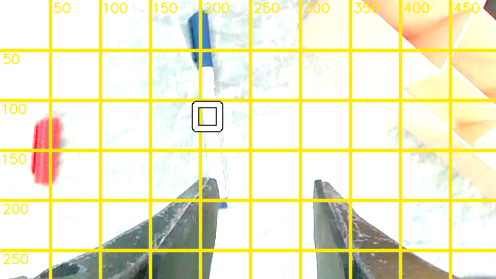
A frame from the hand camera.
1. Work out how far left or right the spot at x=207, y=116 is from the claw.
Roughly 1.9 inches left.
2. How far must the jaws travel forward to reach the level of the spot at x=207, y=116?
Close to 5.1 inches.
